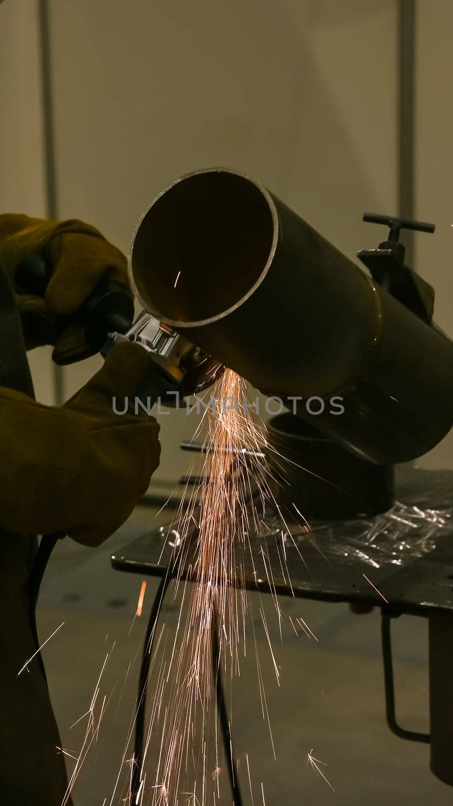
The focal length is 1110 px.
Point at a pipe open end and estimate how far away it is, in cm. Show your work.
Pixel: (203, 246)
Edges: (151, 312), (253, 181)
Span in pixels = √((253 − 151)² + (312 − 181)²) = 166 px
Real span ≈ 21.7 cm
Distance = focal length × real span / span in pixels = 1110 × 21.7 / 166 = 145.1 cm
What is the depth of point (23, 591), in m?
1.56
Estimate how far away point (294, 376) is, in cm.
143.1
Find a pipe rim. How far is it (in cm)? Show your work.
Pixel: (250, 291)
Edges: (159, 320), (253, 178)
Span in pixels = √((253 − 159)² + (320 − 178)²) = 170 px
Real span ≈ 20.3 cm
Distance = focal length × real span / span in pixels = 1110 × 20.3 / 170 = 132.5 cm
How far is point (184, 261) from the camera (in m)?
1.49
